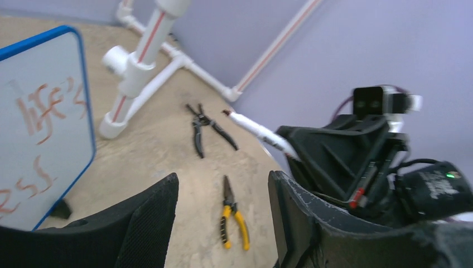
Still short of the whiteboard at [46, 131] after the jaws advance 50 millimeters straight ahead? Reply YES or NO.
YES.
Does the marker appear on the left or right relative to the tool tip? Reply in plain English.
Right.
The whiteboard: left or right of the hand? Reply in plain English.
Left, no doubt.
